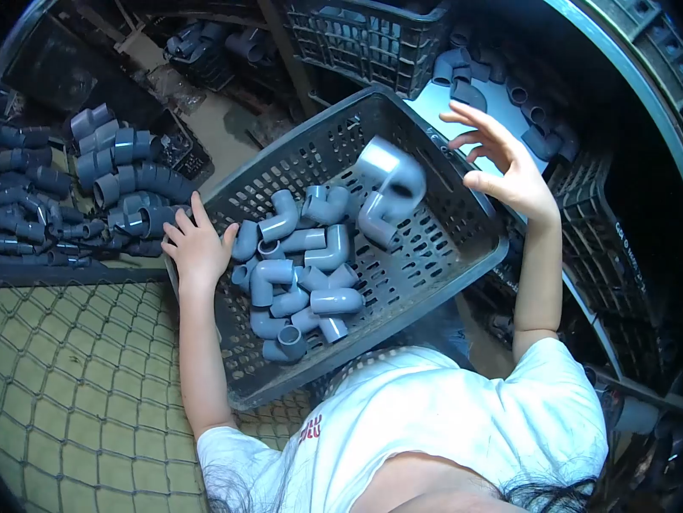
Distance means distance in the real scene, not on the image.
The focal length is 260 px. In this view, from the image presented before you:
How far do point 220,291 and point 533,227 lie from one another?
51.7 cm

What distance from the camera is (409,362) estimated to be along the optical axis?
387 millimetres

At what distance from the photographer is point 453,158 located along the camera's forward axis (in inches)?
12.17

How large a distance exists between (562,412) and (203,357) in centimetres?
40.2

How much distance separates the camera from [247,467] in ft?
0.674

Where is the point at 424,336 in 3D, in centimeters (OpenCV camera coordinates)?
(15.6, 14.9, 45.9)

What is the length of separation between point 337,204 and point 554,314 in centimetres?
40.3

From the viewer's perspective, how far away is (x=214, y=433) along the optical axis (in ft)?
0.817

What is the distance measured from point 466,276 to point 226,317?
1.306 feet

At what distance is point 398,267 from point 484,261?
20.6 cm

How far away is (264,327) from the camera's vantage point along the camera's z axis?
1.523 feet

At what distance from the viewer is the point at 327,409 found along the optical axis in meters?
0.288

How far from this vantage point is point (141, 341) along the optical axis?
0.454 metres

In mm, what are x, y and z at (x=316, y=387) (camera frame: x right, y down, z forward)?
(-52, 265, 487)

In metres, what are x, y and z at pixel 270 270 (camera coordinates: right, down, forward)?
(-0.119, 0.022, 0.434)

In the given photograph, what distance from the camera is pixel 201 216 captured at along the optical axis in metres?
0.362

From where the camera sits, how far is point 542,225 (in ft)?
0.740

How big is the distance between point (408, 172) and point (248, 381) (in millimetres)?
385
